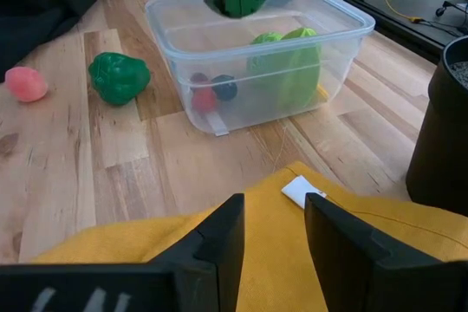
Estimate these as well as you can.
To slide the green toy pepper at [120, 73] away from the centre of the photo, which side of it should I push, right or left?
right
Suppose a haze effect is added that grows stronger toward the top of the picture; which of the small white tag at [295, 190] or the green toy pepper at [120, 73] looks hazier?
the green toy pepper
